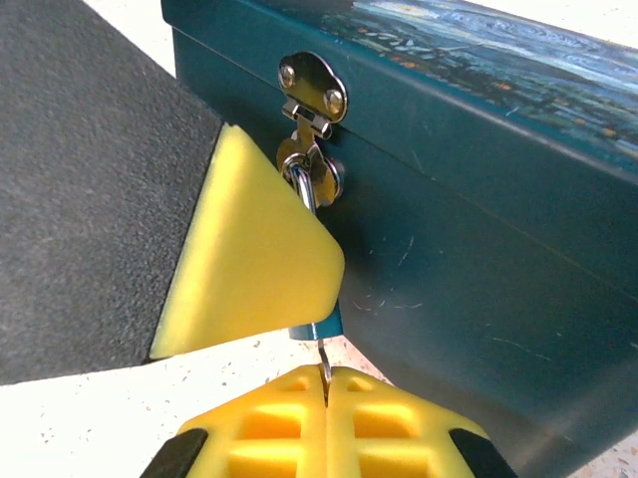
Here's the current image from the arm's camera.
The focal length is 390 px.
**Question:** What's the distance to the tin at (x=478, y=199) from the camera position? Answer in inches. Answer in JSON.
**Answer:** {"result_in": 2.7}

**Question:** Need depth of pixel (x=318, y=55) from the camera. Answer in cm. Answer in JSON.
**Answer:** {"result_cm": 8.0}

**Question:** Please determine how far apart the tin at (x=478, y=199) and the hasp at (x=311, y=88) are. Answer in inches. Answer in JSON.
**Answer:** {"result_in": 1.7}

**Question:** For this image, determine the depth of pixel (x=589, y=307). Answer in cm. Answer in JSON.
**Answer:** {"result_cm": 6.2}

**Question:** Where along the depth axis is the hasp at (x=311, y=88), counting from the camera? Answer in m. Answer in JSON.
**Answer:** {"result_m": 0.084}

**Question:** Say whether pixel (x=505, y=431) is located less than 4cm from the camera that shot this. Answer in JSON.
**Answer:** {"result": false}

